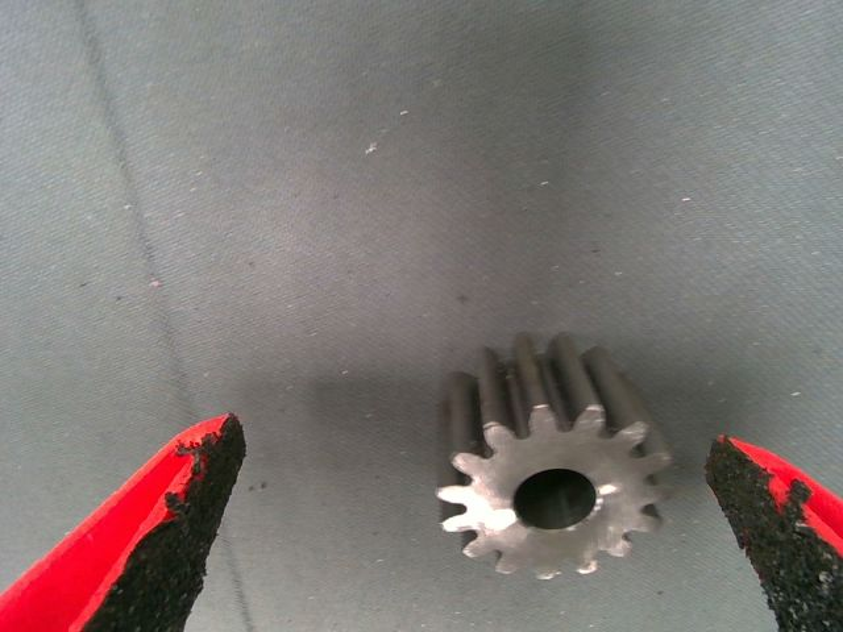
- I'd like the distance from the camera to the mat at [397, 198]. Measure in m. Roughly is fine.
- I'd say 0.09m.
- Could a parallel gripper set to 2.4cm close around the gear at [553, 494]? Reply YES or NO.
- NO
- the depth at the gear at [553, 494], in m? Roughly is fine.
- About 0.09m.
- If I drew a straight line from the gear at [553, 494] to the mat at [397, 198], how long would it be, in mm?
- ~61mm
